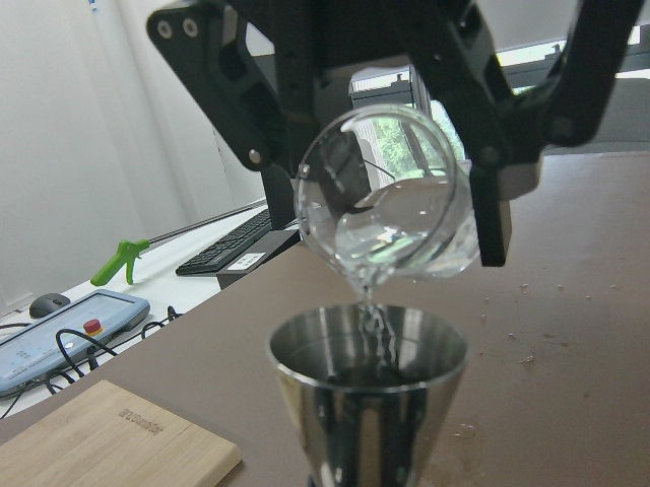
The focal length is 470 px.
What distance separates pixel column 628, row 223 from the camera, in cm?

approximately 69.4cm

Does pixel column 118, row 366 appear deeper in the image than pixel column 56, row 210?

no

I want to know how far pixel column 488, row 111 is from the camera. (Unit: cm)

approximately 13.4cm

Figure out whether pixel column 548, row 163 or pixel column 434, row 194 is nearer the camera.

pixel column 434, row 194

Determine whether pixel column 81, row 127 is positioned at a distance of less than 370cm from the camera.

yes

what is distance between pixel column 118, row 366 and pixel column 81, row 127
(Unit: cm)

approximately 226.9cm

